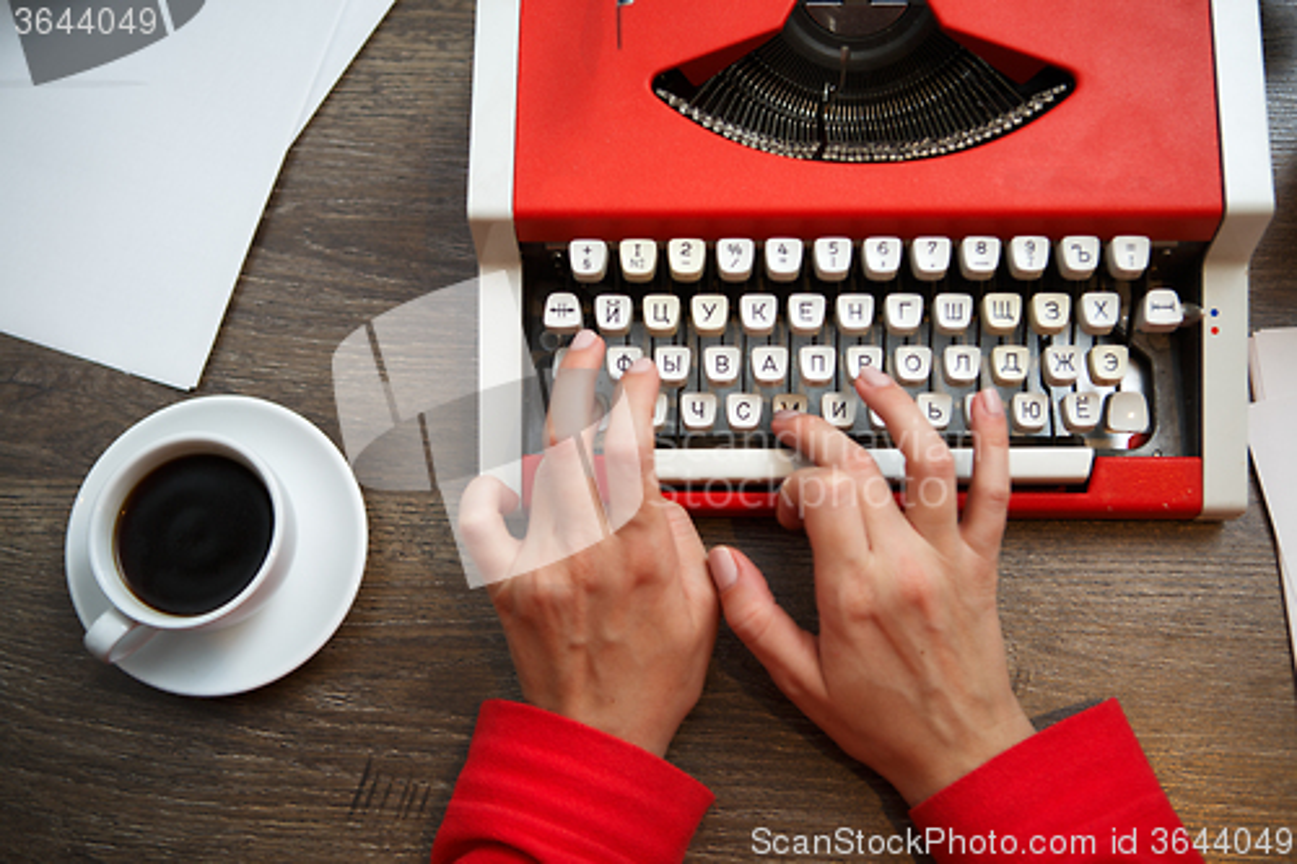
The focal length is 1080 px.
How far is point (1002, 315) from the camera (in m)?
0.430
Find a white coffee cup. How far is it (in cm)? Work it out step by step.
Pixel: (185, 540)
Edge pixels: (86, 647), (260, 457)
Span in the image = sqrt((260 - 86)**2 + (647 - 457)**2) = 258 px
Real span ~ 9.9 cm
Distance from the camera = focal length * real span / span in the image = 1080 * 9.9 / 258 = 41.4 cm
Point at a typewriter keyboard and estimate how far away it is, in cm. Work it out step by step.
Pixel: (893, 320)
Edge pixels: (525, 325), (1194, 351)
Span in the image = sqrt((1194 - 525)**2 + (351 - 325)**2) = 670 px
Real span ~ 27.2 cm
Distance from the camera = focal length * real span / span in the image = 1080 * 27.2 / 670 = 43.8 cm
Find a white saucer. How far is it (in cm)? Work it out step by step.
Pixel: (302, 585)
Edge pixels: (198, 694), (294, 413)
Span in the image = sqrt((294 - 198)**2 + (694 - 413)**2) = 297 px
Real span ~ 12.0 cm
Distance from the camera = focal length * real span / span in the image = 1080 * 12.0 / 297 = 43.6 cm
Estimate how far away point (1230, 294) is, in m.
0.439
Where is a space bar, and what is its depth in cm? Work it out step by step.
Pixel: (883, 457)
Edge pixels: (654, 463), (1090, 463)
Span in the image = 1090 - 654 = 436 px
Real span ~ 17.5 cm
Distance from the camera = focal length * real span / span in the image = 1080 * 17.5 / 436 = 43.3 cm
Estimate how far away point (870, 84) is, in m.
0.461
